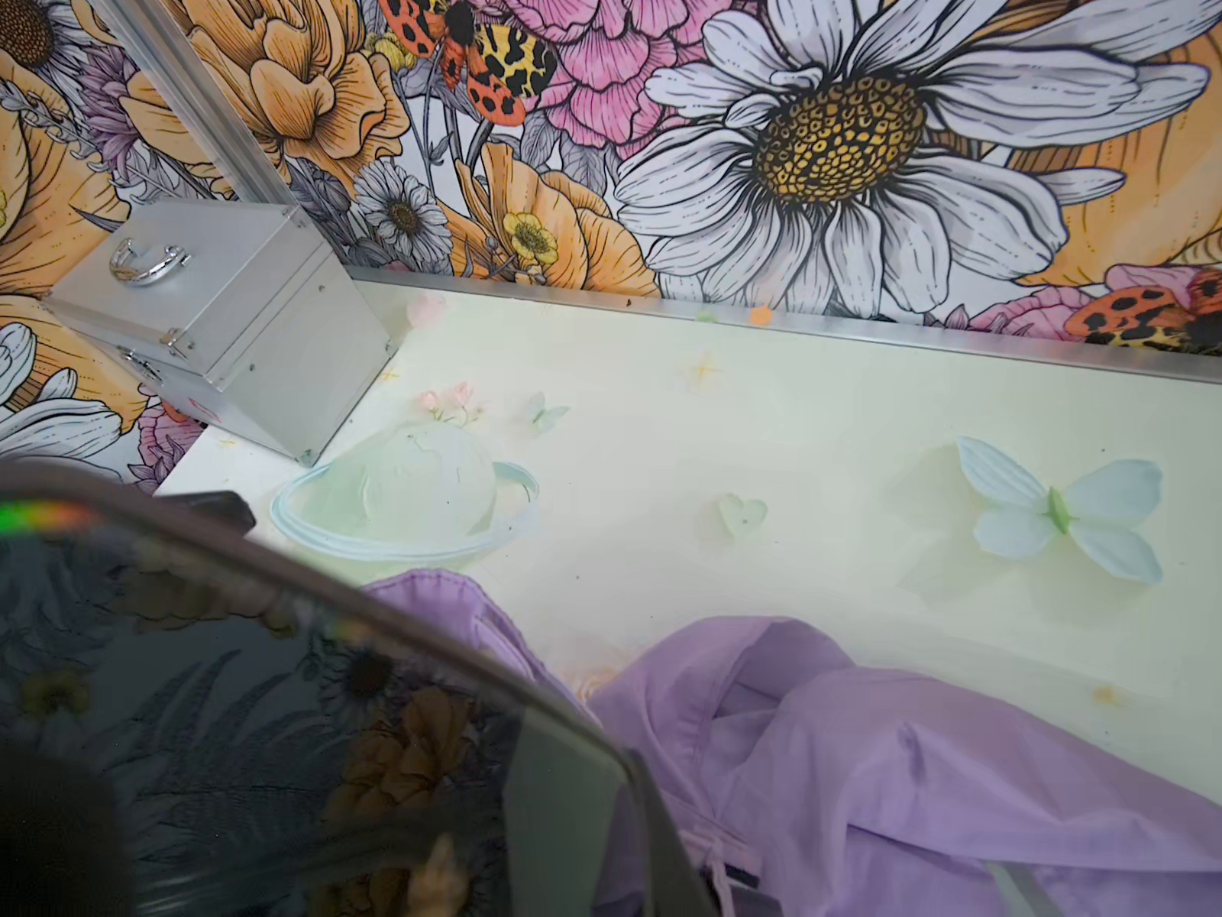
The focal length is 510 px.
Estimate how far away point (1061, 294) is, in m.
0.372
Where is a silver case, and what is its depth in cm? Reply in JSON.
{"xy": [258, 341], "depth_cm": 43.4}
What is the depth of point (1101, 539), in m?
0.312
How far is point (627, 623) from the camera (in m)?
0.362
